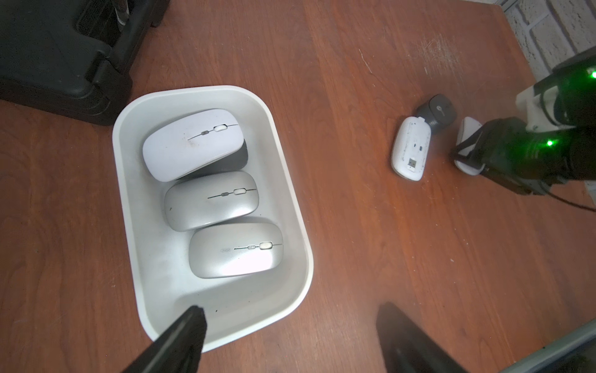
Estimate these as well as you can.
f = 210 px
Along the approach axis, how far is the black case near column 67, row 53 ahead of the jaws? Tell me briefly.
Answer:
The black case near column 67, row 53 is 18.8 cm ahead.
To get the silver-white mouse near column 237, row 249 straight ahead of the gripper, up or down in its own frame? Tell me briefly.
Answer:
It's down.
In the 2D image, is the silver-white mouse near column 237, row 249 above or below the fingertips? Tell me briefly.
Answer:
In the 2D image, the silver-white mouse near column 237, row 249 is above the fingertips.
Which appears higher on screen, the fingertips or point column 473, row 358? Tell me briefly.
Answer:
The fingertips are higher in the picture.
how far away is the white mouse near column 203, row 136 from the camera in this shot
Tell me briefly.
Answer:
Roughly 23.8 cm.
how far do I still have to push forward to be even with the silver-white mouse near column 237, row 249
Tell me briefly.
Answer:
The silver-white mouse near column 237, row 249: 12.5 cm.
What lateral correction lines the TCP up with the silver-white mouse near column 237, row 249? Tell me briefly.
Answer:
Roughly 6.5 cm to the left.
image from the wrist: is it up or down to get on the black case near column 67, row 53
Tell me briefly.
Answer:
Go up.
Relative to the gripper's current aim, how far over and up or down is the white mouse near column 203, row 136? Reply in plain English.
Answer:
10.2 cm to the left and 3.3 cm up, then it's aligned.
